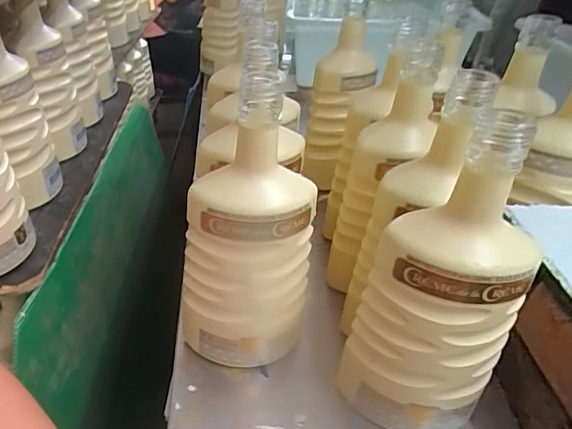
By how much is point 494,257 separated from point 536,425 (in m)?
0.173

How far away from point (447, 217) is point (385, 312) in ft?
0.267

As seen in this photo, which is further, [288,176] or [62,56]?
[62,56]

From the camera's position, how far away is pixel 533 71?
21.37 inches

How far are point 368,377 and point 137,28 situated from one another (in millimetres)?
933

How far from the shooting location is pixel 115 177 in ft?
2.354

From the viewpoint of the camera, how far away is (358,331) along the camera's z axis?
396mm

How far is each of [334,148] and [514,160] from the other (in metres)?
0.362

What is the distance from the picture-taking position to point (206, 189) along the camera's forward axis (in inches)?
14.32

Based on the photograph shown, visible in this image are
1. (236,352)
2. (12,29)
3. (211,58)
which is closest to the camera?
(236,352)

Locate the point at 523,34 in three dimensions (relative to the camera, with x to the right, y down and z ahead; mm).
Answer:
(231, -179, 529)

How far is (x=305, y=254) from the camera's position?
412 millimetres

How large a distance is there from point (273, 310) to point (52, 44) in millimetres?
442

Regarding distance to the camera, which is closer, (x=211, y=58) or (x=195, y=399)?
(x=195, y=399)

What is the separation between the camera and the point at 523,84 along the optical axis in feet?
1.809

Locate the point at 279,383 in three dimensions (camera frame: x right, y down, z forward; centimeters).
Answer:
(-0.7, 15.1, 43.6)

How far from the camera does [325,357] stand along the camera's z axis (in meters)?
0.472

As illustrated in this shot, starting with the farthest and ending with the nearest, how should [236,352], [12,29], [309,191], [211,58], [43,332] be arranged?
[211,58] > [12,29] > [43,332] > [236,352] > [309,191]

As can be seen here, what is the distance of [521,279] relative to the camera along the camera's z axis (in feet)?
1.092

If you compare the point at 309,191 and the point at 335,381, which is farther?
the point at 335,381

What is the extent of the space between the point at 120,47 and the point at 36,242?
64.0cm

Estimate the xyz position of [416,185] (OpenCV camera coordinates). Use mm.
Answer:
(96, -22, 392)

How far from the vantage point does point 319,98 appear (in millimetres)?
624
